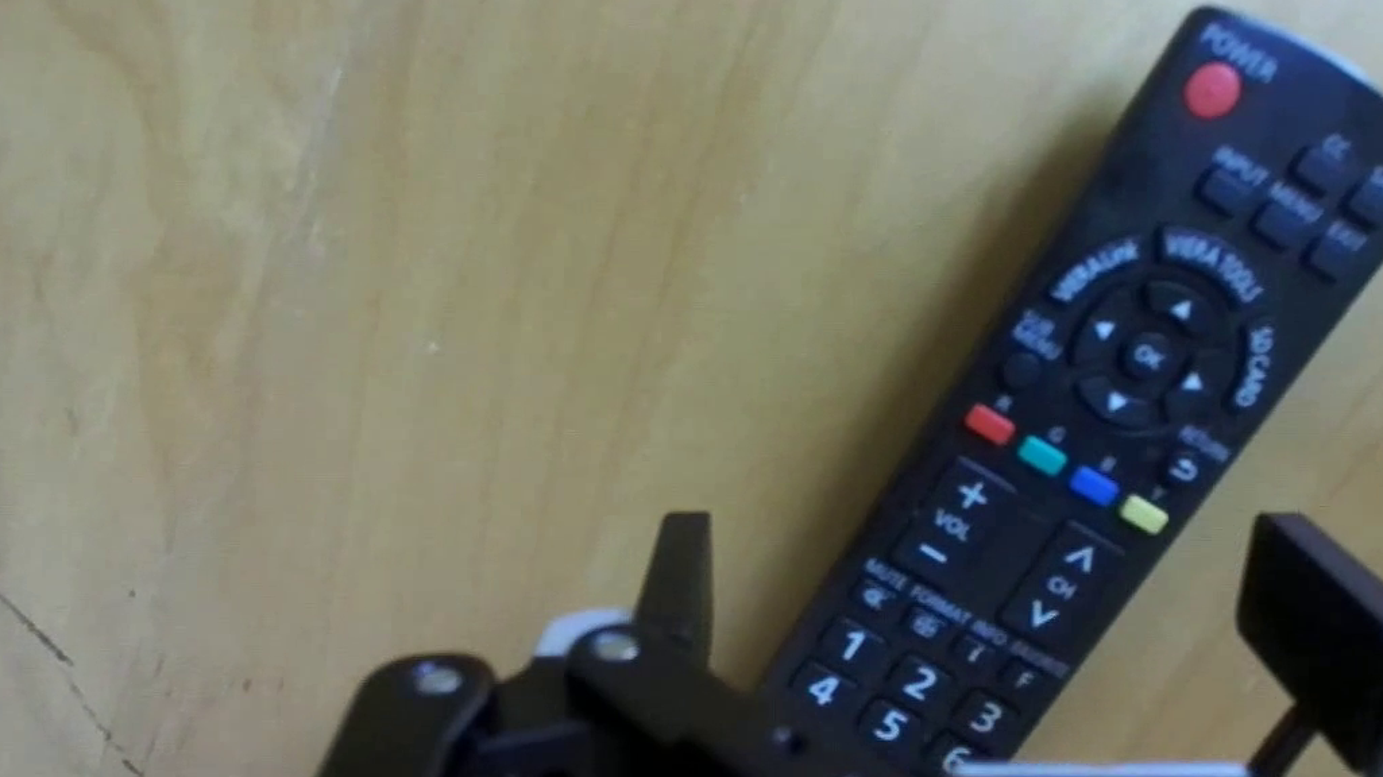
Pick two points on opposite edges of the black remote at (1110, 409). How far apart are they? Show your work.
True span ≈ 4.8 cm
Edge pixels: (993, 334), (1216, 478)
Apparent span = √((1216 − 993)² + (478 − 334)²) = 265 px
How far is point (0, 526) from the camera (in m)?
0.211
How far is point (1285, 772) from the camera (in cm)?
21.9
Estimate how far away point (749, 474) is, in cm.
20.6
